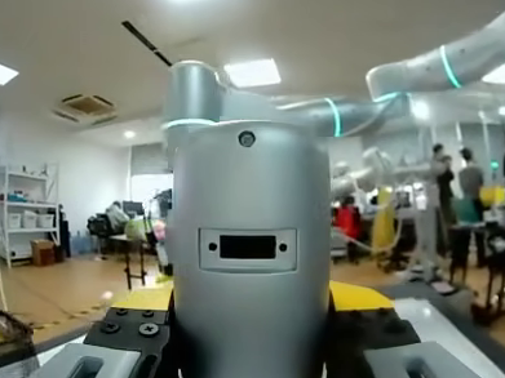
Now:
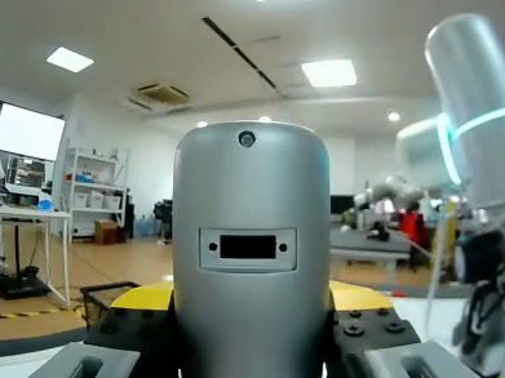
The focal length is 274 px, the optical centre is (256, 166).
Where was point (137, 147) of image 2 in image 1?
[65, 161]
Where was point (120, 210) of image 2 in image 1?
[55, 229]
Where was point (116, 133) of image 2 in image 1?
[44, 148]
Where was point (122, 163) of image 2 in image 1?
[52, 179]
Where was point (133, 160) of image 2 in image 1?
[63, 175]
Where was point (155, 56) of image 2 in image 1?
[77, 64]
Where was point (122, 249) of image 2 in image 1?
[61, 269]
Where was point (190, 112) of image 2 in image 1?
[116, 122]
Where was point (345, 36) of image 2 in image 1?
[267, 35]
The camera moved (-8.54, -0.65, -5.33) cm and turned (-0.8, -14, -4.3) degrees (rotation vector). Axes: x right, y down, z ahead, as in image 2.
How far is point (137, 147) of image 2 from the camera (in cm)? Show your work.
In image 1: (65, 161)
Lens distortion: too large to triangulate
Depth ~ 506.1 cm
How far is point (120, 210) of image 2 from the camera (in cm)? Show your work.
In image 1: (55, 229)
Lens distortion: too large to triangulate
Depth ~ 454.1 cm
